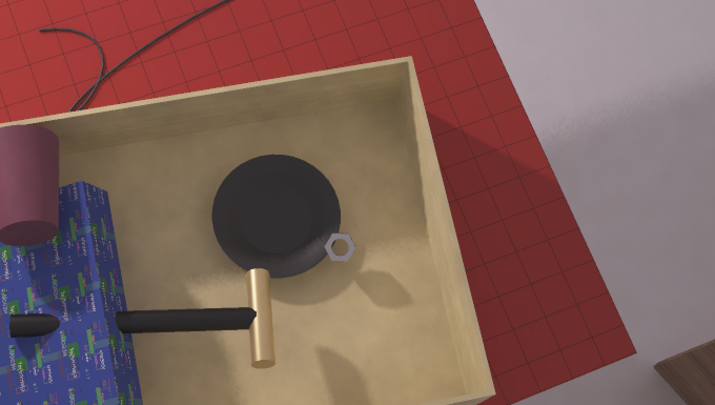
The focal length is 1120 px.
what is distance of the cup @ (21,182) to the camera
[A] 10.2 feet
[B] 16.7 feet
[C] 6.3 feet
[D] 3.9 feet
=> [D] 3.9 feet
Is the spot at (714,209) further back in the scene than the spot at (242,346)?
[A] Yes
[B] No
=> [A] Yes
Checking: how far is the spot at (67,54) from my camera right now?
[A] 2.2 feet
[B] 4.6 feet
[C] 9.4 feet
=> [B] 4.6 feet
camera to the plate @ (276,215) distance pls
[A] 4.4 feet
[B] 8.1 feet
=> [A] 4.4 feet
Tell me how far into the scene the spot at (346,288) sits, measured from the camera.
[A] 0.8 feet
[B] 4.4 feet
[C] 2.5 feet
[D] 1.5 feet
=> [B] 4.4 feet
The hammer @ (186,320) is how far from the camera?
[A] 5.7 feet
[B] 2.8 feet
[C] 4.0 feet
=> [C] 4.0 feet
